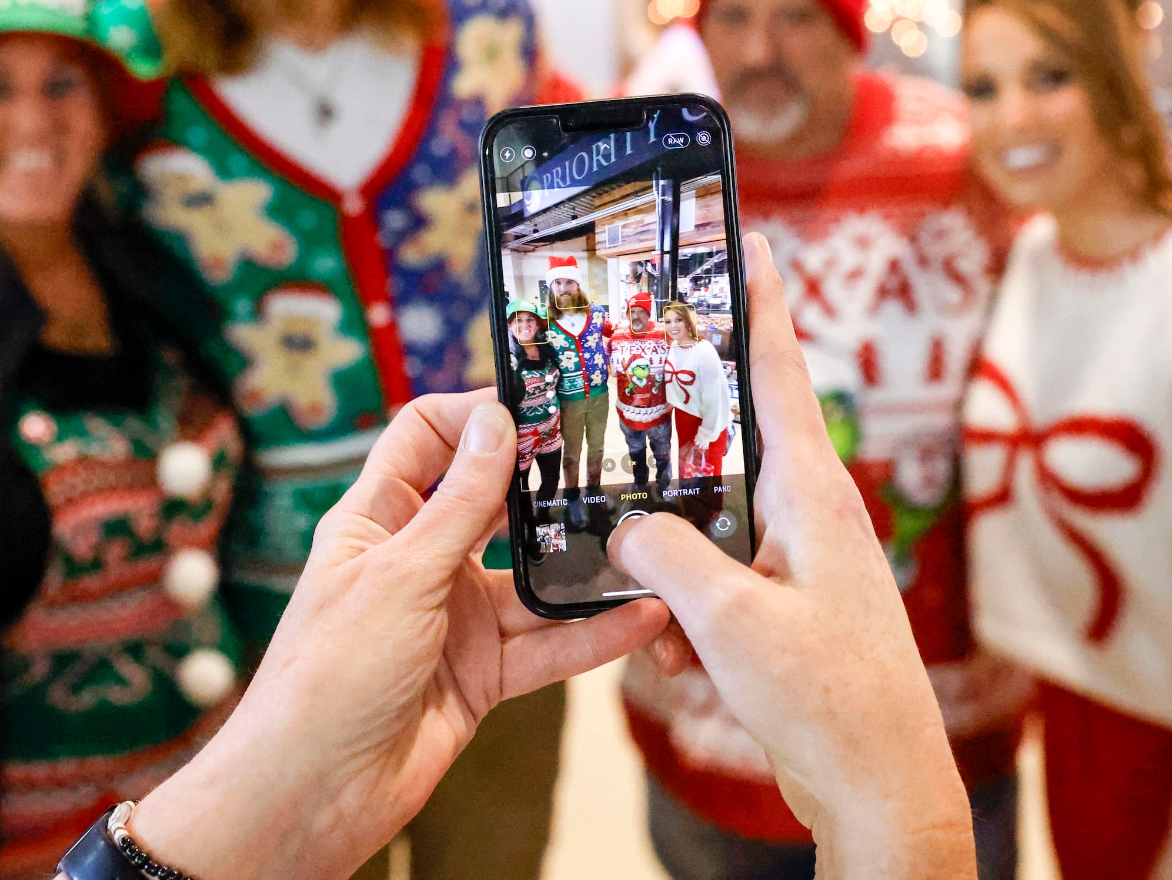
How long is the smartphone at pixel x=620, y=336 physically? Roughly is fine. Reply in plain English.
14 cm.
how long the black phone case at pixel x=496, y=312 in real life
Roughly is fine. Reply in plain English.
I'd say 15 cm.
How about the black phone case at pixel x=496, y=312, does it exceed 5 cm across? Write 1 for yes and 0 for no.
1
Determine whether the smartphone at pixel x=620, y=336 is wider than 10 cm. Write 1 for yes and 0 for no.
0
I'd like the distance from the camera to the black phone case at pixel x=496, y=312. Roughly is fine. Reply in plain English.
48 cm.
